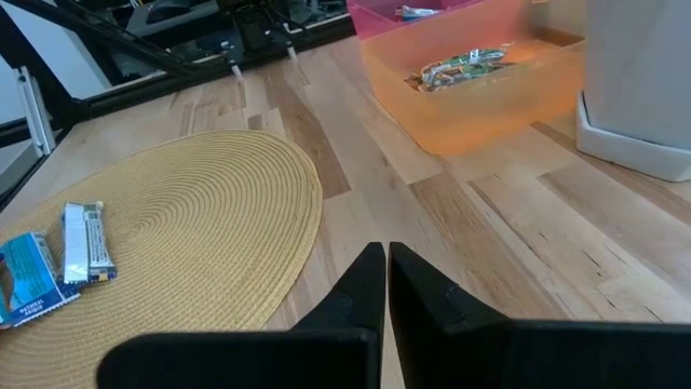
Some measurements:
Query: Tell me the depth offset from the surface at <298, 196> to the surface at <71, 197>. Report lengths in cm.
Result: 10.2 cm.
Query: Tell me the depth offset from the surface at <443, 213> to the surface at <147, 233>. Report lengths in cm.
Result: 6.4 cm.
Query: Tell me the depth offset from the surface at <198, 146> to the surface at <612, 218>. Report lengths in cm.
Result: -22.3 cm.
